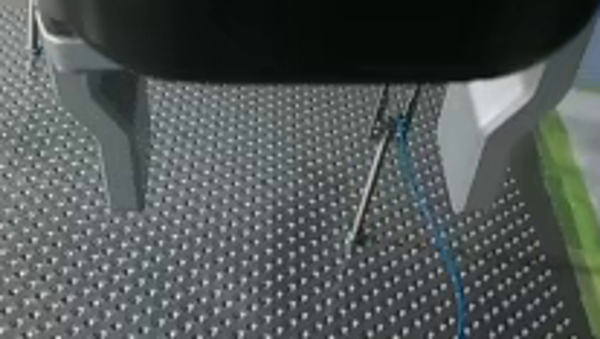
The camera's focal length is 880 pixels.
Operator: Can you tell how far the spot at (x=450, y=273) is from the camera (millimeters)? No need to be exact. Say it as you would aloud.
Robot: Seven hundred sixty-seven millimetres.
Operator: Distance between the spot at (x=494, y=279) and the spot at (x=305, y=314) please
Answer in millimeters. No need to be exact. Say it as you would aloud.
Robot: One hundred eighty-four millimetres.
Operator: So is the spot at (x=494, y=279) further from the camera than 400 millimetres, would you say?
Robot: Yes.
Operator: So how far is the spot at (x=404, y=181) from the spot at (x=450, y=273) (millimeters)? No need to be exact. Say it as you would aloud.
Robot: One hundred thirty-four millimetres.
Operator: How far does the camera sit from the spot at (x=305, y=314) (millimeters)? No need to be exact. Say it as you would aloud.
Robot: Six hundred eighty-eight millimetres.
